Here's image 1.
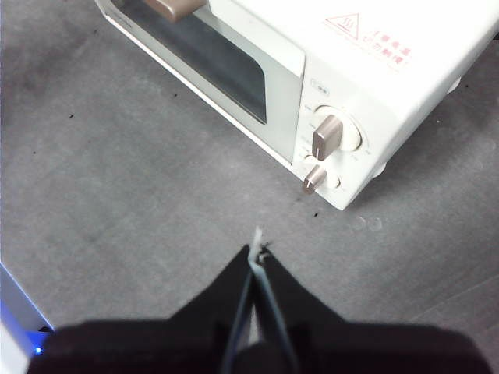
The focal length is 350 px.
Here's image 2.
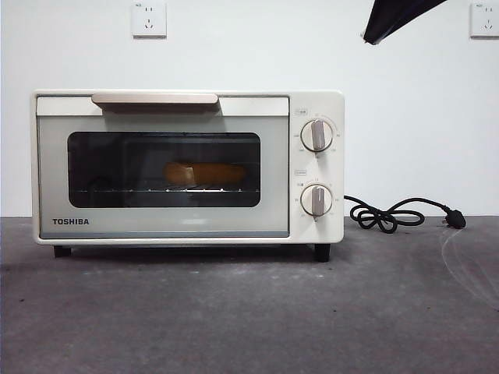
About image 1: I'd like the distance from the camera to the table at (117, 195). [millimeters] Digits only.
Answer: 378
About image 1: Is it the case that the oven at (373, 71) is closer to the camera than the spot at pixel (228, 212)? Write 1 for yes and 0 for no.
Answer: 1
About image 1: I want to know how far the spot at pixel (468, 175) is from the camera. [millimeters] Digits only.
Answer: 374
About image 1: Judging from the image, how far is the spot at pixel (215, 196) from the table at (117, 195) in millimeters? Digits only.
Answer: 105
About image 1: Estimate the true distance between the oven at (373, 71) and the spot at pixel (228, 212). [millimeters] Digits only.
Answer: 226
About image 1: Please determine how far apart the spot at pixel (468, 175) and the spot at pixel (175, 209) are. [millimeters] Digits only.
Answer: 312
